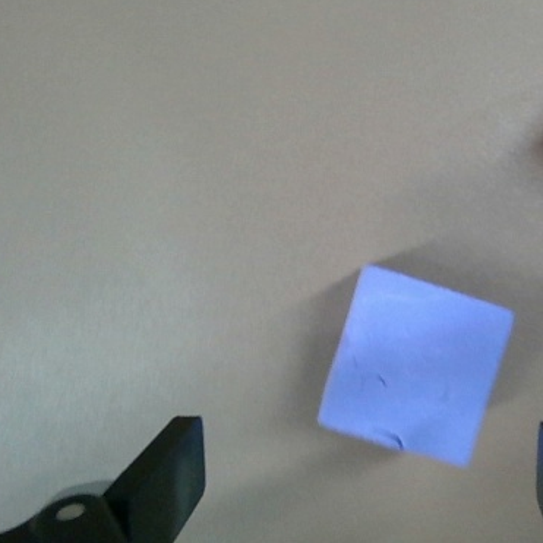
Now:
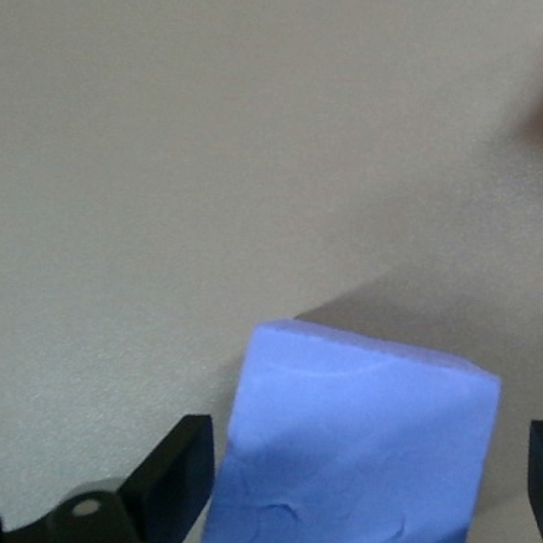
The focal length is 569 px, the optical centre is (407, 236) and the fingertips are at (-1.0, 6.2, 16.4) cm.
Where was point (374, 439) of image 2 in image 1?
[435, 340]
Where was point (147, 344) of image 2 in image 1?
[261, 276]
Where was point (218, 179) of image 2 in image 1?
[318, 161]
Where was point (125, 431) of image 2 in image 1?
[241, 334]
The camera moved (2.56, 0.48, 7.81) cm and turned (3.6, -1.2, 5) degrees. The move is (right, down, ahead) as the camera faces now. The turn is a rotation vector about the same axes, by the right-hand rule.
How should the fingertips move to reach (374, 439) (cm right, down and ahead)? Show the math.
Same point in image 1: (435, 340)
Lens distortion: small
Without the rotation = (435, 340) rotated by (-3.6, 1.2, -5) degrees = (458, 374)
Parallax in x = 458 − 374 = 84 px
Pixels from centre = 458 − 407 = 51 px
Depth = (focal length × move right − pixels from centre × move ahead) ÷ parallax = (569 × 2.56 − 51 × 7.81) ÷ 84 = (1456.64 − 398.31) ÷ 84 = 1058.33 ÷ 84 = 12.6 cm
Right of the camera = (x − centre x) × depth ÷ focal length = (374 − 407) × 12.6 ÷ 569 = -0.7 cm
Down from the camera = (y − centre y) × depth ÷ focal length = (439 − 236) × 12.6 ÷ 569 = 4.5 cm
From the fingertips = (right, down, depth) − fingertips = (-0.7, 4.5, 12.6) − (-1.0, 6.2, 16.4) = (0.3, -1.7, -3.8) cm
Would the fingertips close on that exact spot? no
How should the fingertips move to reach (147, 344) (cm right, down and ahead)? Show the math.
Same point in image 1: (261, 276)
Lens distortion: small
Without the rotation = (261, 276) rotated by (-3.6, 1.2, -5) degrees = (278, 324)
Parallax in x = 278 − 147 = 131 px
Pixels from centre = 278 − 407 = -129 px
Depth = (focal length × move right − pixels from centre × move ahead) ÷ parallax = (569 × 2.56 − (-129) × 7.81) ÷ 131 = (1456.64 − (-1007.49)) ÷ 131 = 2464.13 ÷ 131 = 18.8 cm
Right of the camera = (x − centre x) × depth ÷ focal length = (147 − 407) × 18.8 ÷ 569 = -8.6 cm
Down from the camera = (y − centre y) × depth ÷ focal length = (344 − 236) × 18.8 ÷ 569 = 3.6 cm
From the fingertips = (right, down, depth) − fingertips = (-8.6, 3.6, 18.8) − (-1.0, 6.2, 16.4) = (-7.6, -2.6, 2.4) cm
Would the fingertips close on that exact spot? no
